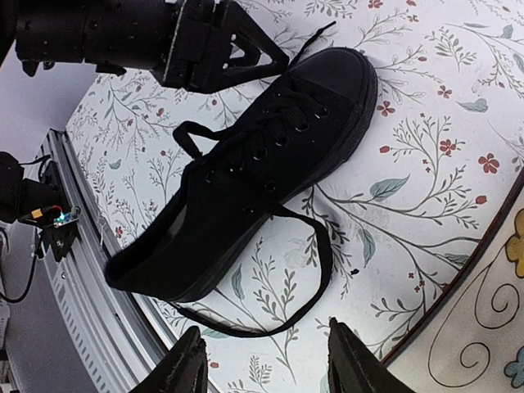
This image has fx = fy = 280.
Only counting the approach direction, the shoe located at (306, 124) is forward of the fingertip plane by 4.7 inches.
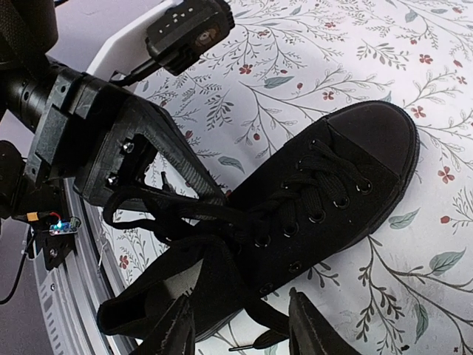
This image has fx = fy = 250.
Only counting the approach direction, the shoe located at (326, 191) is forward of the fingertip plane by 2.1 inches.
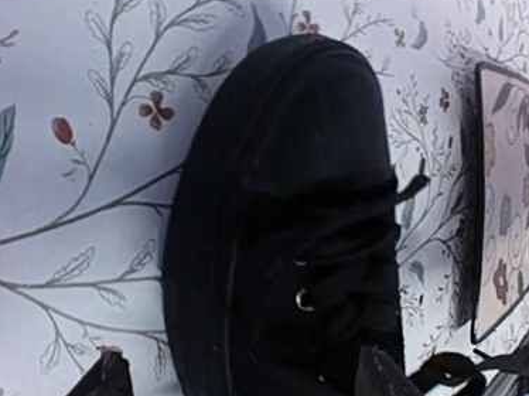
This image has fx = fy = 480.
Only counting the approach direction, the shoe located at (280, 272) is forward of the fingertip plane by 2.0 inches.
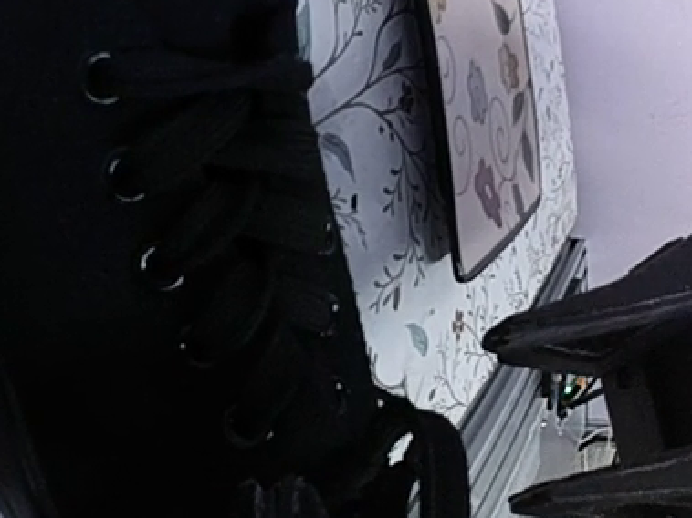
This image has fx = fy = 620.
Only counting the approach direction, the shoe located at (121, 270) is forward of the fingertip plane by 0.8 inches.
